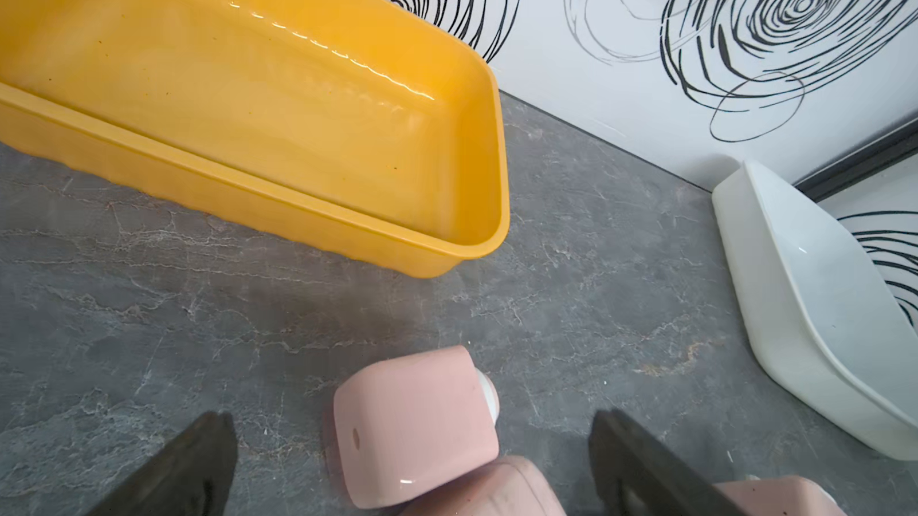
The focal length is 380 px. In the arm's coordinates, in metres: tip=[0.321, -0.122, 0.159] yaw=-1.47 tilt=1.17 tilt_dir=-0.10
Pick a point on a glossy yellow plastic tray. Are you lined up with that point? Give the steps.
Glossy yellow plastic tray: pixel (163, 54)
Spot straight below the gripper: (286, 477)
Gap right in the image ≈ -0.151 m
Gap up in the image ≈ 0.265 m
Image right, in the arm's axes = (cos(yaw), sin(yaw)) = (cos(-1.47), sin(-1.47)) = (0.101, -0.995)
Image up, in the arm's axes = (-sin(yaw), cos(yaw)) = (0.995, 0.101)
Move = gap right · image right + gap up · image up = -0.151 · (0.101, -0.995) + 0.265 · (0.995, 0.101) = (0.248, 0.177) m
New position = tip + move = (0.321, -0.122) + (0.248, 0.177) = (0.569, 0.055) m
Distance to move = √(0.248² + 0.177²) = 0.305 m
Lined up (within 0.02 m)? 0.305 ≥ 0.02, so no
